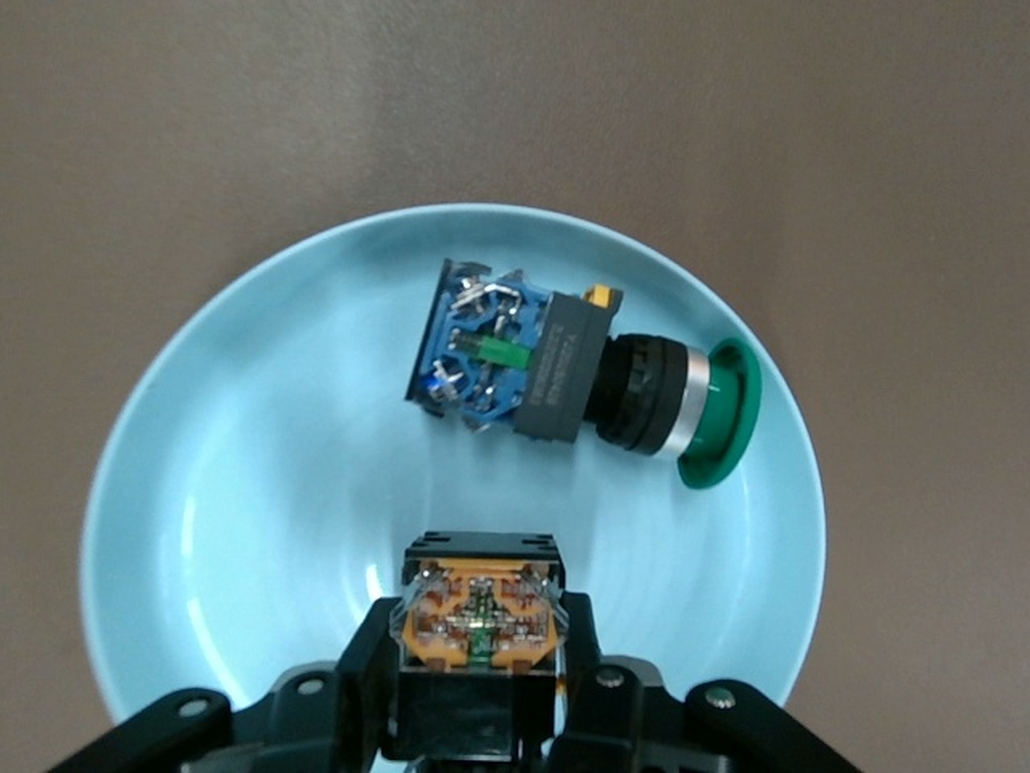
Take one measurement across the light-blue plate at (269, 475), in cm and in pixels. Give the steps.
Real span ≈ 17.2 cm
Edges: (98, 467), (811, 448)
Span in the image = √((811 - 98)² + (467 - 448)²) = 713 px
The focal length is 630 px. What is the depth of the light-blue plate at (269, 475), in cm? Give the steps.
Depth = focal length · real span / span in the image = 630 · 17.2 / 713 = 15.2 cm
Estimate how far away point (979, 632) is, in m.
0.20
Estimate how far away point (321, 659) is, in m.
0.17
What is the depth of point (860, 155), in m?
0.17
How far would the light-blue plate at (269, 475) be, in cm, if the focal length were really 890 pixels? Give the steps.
Depth = focal length · real span / span in the image = 890 · 17.2 / 713 = 21.5 cm
